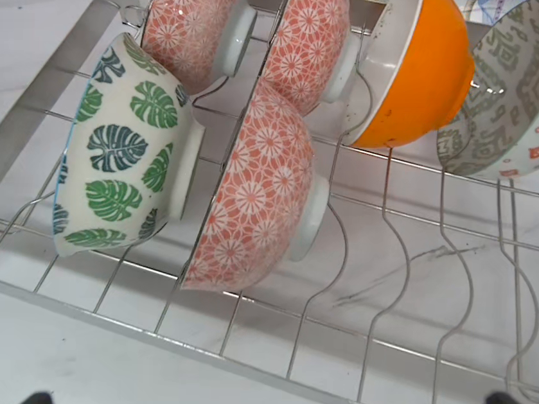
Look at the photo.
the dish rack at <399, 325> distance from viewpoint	28.8 centimetres
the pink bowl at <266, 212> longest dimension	8.4 centimetres
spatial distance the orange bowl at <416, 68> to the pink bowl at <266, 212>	12.2 centimetres
